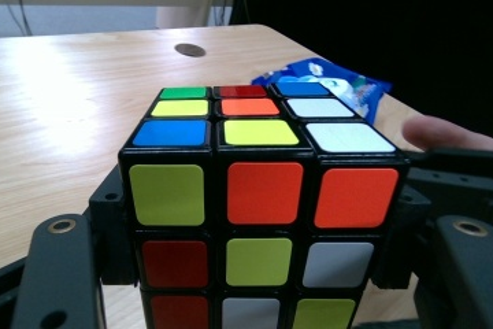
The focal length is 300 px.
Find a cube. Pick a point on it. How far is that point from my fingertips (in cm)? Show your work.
Where the fingertips would meet: pixel (238, 169), depth ~ 11.2 cm
Cube: pixel (262, 199), depth ~ 6.4 cm
Ahead = object depth - fingertip depth = 6.4 - 11.2 = -4.8 cm
Right of the fingertips ~ 0.1 cm
Down from the fingertips ~ 0.6 cm
Distance = sqrt(ahead**2 + right**2 + down**2) = sqrt((-4.8)**2 + 0.1**2 + 0.6**2) = 4.8 cm
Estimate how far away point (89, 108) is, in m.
0.305
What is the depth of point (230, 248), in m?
0.071
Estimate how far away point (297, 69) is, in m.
0.391
